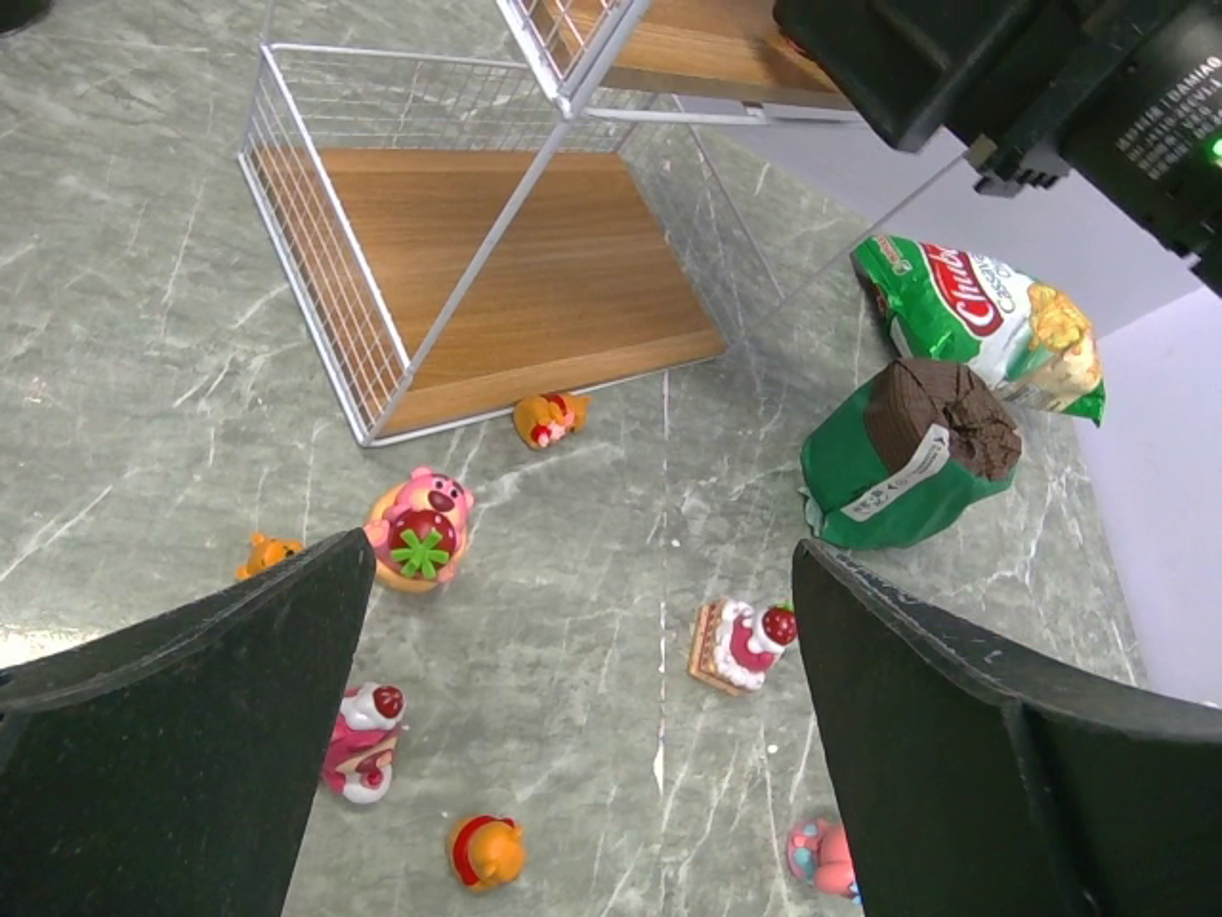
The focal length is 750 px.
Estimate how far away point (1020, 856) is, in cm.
6.7
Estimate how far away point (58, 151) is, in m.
0.38
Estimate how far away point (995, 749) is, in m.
0.07
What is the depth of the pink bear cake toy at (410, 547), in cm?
37.5
